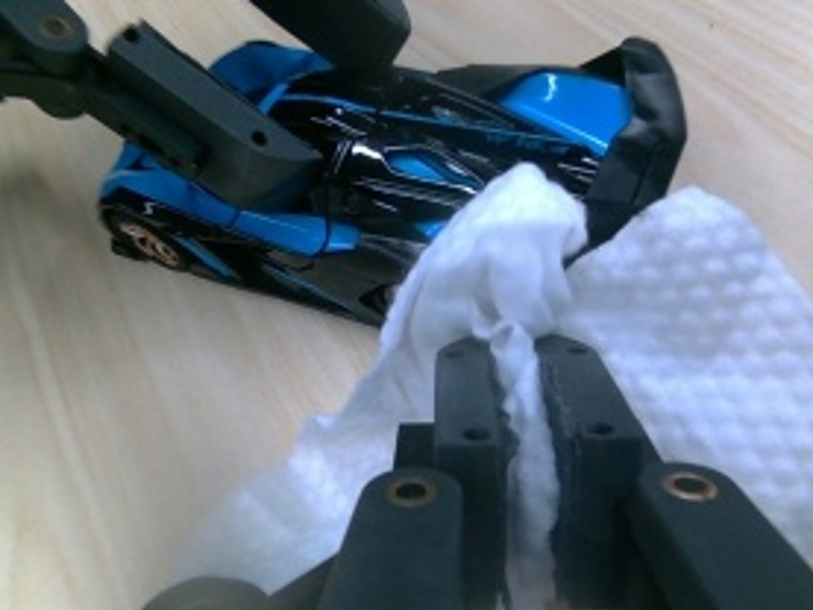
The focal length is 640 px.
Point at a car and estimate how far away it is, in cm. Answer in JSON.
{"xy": [418, 133], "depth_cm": 13.2}
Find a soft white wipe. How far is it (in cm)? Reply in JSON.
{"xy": [749, 391], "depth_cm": 8.0}
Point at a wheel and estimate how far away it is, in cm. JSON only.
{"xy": [133, 230], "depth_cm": 16.0}
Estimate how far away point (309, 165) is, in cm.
12.3
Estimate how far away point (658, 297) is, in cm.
8.4
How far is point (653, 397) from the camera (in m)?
0.083
